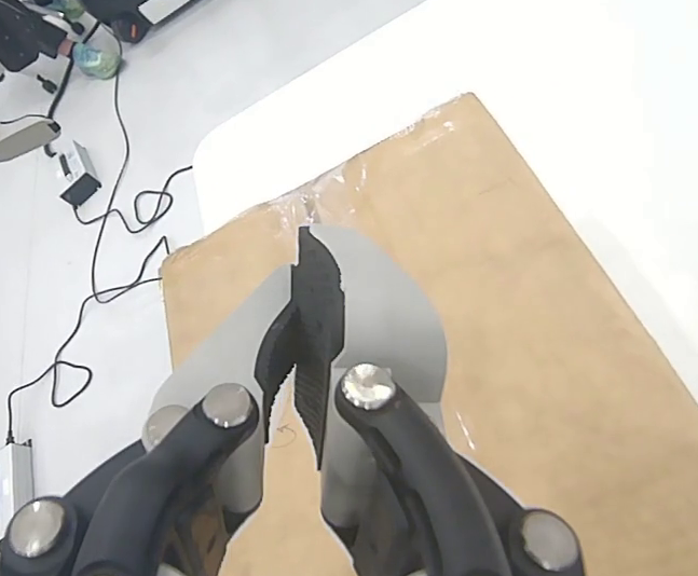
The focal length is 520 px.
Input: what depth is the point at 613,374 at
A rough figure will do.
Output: approximately 22 centimetres
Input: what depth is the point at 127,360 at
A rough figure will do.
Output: approximately 133 centimetres
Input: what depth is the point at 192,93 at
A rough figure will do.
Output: approximately 171 centimetres
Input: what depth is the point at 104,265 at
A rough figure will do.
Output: approximately 152 centimetres
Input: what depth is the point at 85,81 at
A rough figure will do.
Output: approximately 202 centimetres
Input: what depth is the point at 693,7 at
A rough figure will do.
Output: approximately 46 centimetres
